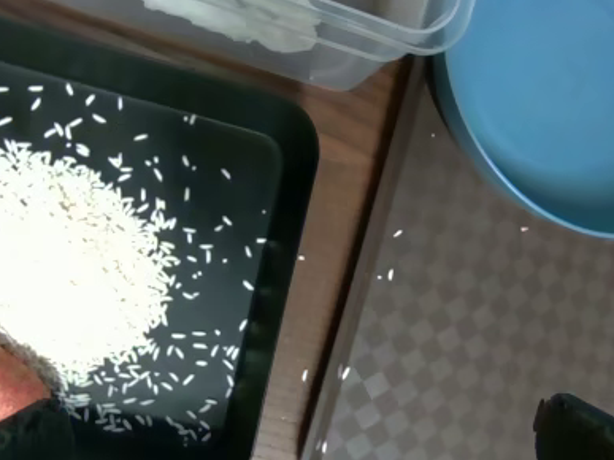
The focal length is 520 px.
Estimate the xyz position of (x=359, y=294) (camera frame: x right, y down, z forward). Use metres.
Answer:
(0.029, 0.036, 0.285)

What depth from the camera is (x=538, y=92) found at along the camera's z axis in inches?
12.33

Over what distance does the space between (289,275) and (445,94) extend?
0.122 metres

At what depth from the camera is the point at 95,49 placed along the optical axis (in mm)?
233

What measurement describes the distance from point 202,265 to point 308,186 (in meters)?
0.069

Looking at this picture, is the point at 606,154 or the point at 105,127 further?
the point at 606,154

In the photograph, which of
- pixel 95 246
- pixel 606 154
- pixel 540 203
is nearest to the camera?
pixel 95 246

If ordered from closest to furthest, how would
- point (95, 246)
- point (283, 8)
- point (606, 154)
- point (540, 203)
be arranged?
point (283, 8) < point (95, 246) < point (540, 203) < point (606, 154)

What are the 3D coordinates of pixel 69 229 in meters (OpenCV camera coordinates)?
(-0.117, 0.000, 0.252)

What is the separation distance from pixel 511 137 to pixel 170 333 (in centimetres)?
22.5

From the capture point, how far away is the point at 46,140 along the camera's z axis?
0.251 meters

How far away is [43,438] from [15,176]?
0.657ft

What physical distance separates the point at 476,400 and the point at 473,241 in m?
0.093

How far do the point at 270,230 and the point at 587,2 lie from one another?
0.245m

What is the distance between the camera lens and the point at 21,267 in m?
0.246

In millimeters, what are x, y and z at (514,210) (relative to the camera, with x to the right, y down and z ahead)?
(124, -12, 309)

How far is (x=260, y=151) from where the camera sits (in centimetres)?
27.6

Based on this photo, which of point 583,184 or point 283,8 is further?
point 583,184

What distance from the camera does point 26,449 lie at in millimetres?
79

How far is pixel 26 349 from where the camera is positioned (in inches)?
9.64

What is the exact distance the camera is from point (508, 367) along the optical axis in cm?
30.5

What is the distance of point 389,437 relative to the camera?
287mm

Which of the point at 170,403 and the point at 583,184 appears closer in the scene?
the point at 170,403
